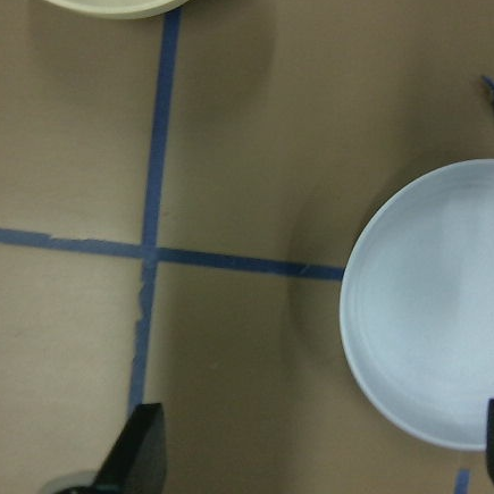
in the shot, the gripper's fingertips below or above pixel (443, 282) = below
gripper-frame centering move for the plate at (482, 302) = 12.8cm right and 2.3cm down
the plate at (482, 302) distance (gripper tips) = 25.0cm
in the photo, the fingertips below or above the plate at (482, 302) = below
